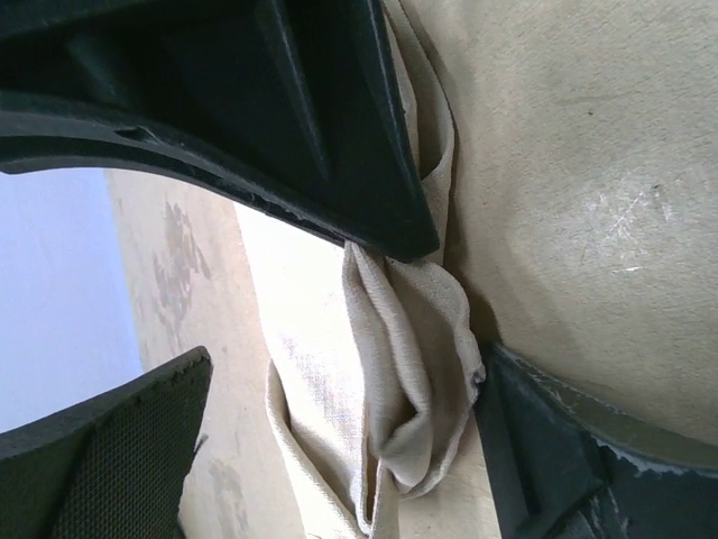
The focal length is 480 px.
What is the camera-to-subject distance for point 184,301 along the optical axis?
16.46 inches

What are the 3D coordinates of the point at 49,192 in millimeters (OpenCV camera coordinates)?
(-410, -102, 648)

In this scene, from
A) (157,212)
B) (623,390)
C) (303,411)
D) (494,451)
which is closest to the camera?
(623,390)

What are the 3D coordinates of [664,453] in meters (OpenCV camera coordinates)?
(0.048, 0.029, 0.073)

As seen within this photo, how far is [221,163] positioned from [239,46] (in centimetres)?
2.8

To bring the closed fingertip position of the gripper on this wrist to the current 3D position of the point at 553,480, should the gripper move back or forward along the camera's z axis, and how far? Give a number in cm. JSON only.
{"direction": "back", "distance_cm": 5.5}

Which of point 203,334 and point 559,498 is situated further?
point 203,334

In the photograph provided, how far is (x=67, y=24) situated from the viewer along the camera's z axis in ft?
0.29

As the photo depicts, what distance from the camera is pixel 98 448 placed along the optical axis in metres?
0.09

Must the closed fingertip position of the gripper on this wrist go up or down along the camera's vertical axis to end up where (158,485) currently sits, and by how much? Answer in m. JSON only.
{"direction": "down", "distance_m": 0.023}

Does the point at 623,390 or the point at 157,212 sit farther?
the point at 157,212

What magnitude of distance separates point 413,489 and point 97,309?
0.59m

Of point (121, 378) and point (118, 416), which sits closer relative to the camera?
point (118, 416)

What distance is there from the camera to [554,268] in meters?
0.13

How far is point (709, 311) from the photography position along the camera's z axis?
99mm

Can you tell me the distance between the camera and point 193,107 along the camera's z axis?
4.31 inches

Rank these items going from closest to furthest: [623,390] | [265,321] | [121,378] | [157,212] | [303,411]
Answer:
[623,390] < [303,411] < [265,321] < [157,212] < [121,378]

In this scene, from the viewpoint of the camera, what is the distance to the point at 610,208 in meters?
0.11

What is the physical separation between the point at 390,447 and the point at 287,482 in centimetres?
17.3

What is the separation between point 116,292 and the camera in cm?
65.4

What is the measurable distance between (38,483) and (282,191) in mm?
73

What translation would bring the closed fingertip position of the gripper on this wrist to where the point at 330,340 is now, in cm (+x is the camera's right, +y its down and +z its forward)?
(-0.8, 0.3, 5.2)

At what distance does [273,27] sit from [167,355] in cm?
44.5

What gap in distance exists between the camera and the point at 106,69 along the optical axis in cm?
9.5

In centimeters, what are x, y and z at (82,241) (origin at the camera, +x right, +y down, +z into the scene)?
(-36.9, -3.7, 65.1)

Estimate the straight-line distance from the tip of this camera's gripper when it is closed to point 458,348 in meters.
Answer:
0.03

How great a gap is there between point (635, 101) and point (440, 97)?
0.178 feet
